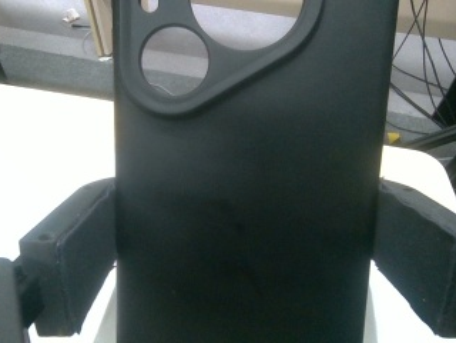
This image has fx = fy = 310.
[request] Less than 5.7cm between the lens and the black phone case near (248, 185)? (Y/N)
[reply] N
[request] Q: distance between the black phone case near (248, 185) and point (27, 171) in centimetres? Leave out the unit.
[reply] 25.9
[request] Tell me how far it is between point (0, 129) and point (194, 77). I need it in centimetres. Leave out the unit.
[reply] 133.4
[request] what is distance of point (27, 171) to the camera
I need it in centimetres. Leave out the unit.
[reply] 26.6
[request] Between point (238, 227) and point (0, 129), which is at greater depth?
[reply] point (0, 129)
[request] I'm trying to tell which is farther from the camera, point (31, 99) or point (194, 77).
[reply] point (194, 77)
